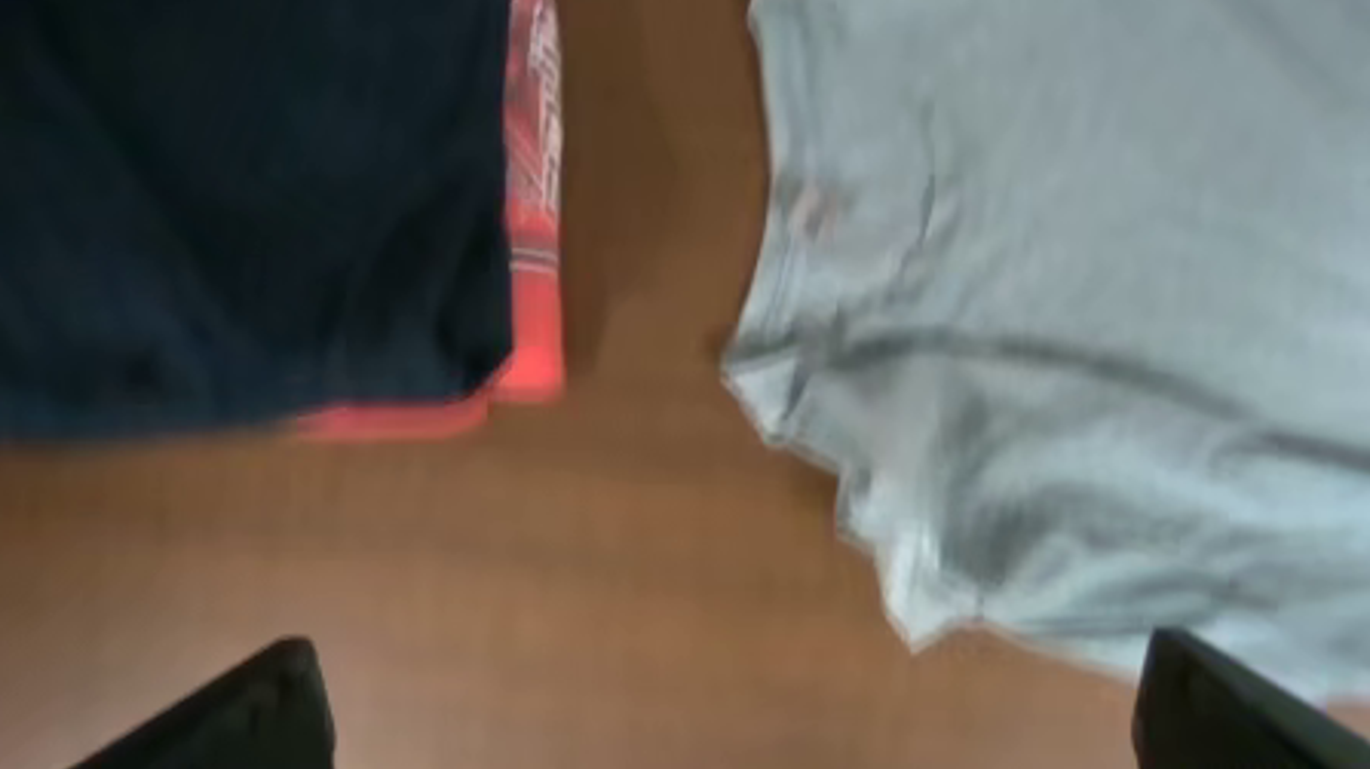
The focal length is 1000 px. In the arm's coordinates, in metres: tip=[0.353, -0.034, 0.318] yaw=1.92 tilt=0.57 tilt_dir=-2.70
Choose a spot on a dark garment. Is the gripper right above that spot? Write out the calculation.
Dark garment: pixel (136, 185)
Spot straight below the gripper: (779, 499)
Gap right in the image ≈ -0.229 m
Gap up in the image ≈ 0.112 m
Image right, in the arm's axes = (cos(yaw), sin(yaw)) = (cos(1.92), sin(1.92)) = (-0.342, 0.940)
Image up, in the arm's axes = (-sin(yaw), cos(yaw)) = (-0.940, -0.342)
Move = gap right · image right + gap up · image up = -0.229 · (-0.342, 0.940) + 0.112 · (-0.940, -0.342) = (-0.027, -0.254) m
New position = tip + move = (0.353, -0.034) + (-0.027, -0.254) = (0.326, -0.288) m
Distance to move = √((-0.027)² + (-0.254)²) = 0.255 m
Lined up (within 0.02 m)? 0.255 ≥ 0.02, so no
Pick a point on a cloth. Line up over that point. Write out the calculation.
Cloth: pixel (1224, 338)
Spot straight below the gripper: (779, 499)
Gap right in the image ≈ 0.187 m
Gap up in the image ≈ 0.069 m
Image right, in the arm's axes = (cos(yaw), sin(yaw)) = (cos(1.92), sin(1.92)) = (-0.342, 0.940)
Image up, in the arm's axes = (-sin(yaw), cos(yaw)) = (-0.940, -0.342)
Move = gap right · image right + gap up · image up = 0.187 · (-0.342, 0.940) + 0.069 · (-0.940, -0.342) = (-0.129, 0.152) m
New position = tip + move = (0.353, -0.034) + (-0.129, 0.152) = (0.224, 0.118) m
Distance to move = √((-0.129)² + 0.152²) = 0.199 m
Lined up before moving (within 0.02 m)? 0.199 ≥ 0.02, so no
